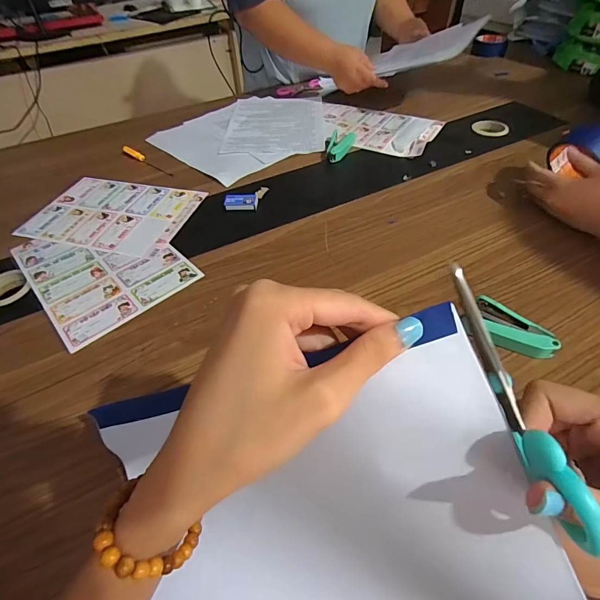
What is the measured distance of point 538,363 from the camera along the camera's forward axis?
37.1 cm

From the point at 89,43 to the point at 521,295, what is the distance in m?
1.82

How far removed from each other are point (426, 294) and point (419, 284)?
0.065ft

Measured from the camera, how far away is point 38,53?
135.1 cm

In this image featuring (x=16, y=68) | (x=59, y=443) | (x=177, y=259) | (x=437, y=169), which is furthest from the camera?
(x=16, y=68)

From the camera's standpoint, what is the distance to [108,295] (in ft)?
1.55

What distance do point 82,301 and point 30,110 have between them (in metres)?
1.55

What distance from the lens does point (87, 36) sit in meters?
1.44

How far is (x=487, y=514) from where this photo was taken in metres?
0.17

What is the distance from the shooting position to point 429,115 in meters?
0.80

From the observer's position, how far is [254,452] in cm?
12.5

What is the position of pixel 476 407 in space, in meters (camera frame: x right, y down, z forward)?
(0.077, 0.047, 0.157)

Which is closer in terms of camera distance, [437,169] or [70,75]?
[437,169]

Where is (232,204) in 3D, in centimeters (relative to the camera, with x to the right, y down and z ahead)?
(-10.9, -15.4, 58.6)

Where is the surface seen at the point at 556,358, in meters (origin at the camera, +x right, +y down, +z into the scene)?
(0.264, 0.061, 0.373)

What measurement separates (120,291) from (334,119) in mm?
600

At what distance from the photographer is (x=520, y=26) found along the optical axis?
1.12 meters

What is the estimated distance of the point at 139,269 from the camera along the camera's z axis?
50.5cm

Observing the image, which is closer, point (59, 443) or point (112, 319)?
point (59, 443)

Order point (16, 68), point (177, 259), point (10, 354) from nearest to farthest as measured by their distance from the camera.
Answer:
1. point (10, 354)
2. point (177, 259)
3. point (16, 68)

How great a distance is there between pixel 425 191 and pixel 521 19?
0.97 meters

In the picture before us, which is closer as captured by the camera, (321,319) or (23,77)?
(321,319)

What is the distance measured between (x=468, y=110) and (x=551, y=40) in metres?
0.52
